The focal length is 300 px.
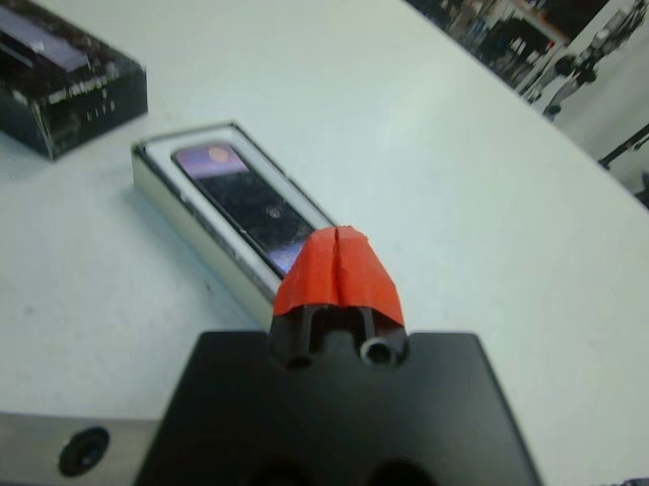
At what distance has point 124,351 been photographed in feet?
0.31

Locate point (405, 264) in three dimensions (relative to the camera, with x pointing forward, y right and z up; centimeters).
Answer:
(16.8, 3.9, -0.1)

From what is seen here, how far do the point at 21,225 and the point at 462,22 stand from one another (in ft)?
15.98

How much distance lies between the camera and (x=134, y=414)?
0.09 meters

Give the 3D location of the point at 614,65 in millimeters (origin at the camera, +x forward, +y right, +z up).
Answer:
(2637, 2538, 1788)

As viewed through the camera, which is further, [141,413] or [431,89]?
[431,89]

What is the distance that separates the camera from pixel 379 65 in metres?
0.32

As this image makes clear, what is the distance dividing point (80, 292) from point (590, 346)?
0.27 meters

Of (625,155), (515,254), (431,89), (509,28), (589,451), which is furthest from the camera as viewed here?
(509,28)

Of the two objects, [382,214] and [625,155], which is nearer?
[382,214]

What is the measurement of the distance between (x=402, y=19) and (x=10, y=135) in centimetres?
54.8

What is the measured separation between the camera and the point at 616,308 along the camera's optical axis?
237mm

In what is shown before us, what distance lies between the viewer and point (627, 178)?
8.836 ft

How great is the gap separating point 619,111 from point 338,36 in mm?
3778

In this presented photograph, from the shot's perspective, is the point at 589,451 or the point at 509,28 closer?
the point at 589,451

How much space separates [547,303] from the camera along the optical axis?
203 mm

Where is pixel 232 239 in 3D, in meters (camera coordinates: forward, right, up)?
(0.109, -0.037, 0.008)

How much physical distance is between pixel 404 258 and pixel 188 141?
0.12 meters

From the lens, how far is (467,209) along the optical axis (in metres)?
0.23

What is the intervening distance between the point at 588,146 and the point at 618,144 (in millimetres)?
234

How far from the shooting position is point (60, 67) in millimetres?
114

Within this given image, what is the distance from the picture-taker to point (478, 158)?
289 mm

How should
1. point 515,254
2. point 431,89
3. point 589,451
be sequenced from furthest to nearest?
point 431,89 > point 515,254 > point 589,451
